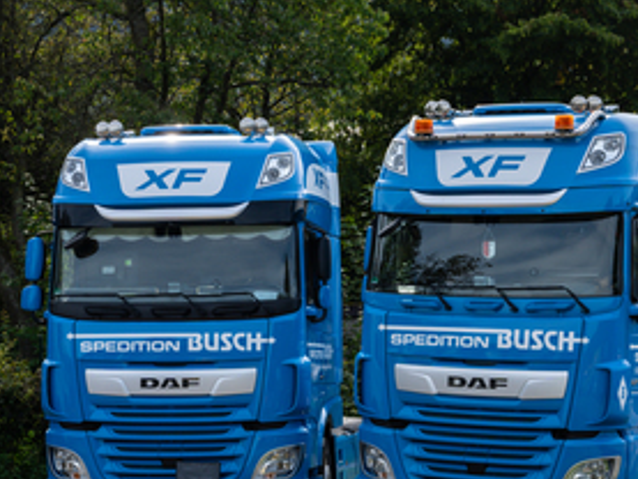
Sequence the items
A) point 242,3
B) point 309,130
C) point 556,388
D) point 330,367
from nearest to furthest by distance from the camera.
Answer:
point 556,388 → point 330,367 → point 242,3 → point 309,130

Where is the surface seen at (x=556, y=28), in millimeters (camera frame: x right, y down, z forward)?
(4400, -3904, 25995)

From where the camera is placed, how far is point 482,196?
11.1 metres

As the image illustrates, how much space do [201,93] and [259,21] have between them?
1.80 meters

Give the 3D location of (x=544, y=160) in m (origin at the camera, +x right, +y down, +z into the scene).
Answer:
(1.80, -0.63, 11.13)

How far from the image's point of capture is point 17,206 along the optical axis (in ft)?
85.1

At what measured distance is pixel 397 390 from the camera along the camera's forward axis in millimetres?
11176

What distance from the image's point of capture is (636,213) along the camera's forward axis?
430 inches

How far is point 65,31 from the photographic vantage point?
23567 mm

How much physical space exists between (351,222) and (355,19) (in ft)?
21.4

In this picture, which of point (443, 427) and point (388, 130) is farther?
point (388, 130)

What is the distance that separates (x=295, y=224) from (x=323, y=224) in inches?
37.0

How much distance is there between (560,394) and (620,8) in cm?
1769

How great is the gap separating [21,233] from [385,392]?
15526 millimetres

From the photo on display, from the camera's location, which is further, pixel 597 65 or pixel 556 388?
pixel 597 65

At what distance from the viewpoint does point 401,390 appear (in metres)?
11.1

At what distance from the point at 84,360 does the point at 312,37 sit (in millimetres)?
10415

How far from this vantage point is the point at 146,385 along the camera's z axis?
1167 centimetres

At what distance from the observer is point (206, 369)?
1167 cm

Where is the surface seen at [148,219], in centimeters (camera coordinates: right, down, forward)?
(-148, -17, 1206)

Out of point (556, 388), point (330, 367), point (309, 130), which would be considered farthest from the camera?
point (309, 130)

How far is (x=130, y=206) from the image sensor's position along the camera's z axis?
12.1m

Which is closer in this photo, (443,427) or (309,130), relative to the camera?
(443,427)
